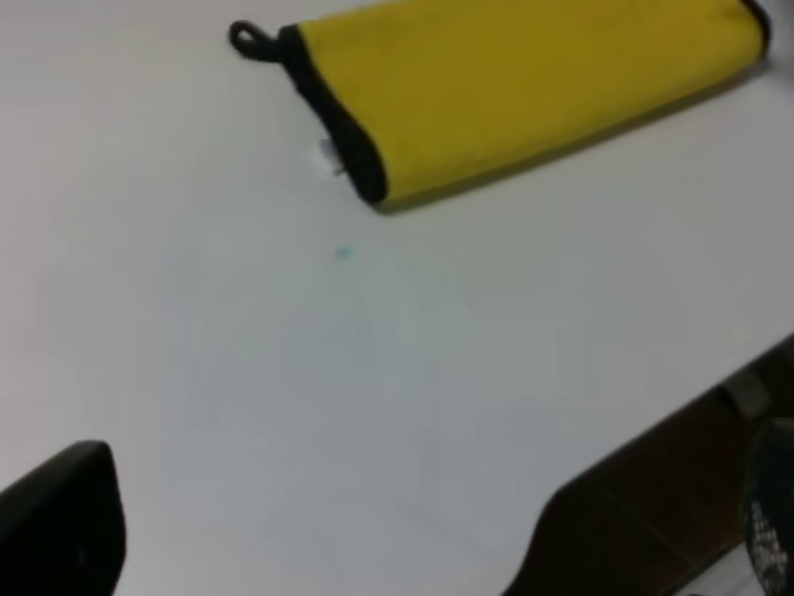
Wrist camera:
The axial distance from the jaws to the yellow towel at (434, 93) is 354 mm.
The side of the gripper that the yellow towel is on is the right.
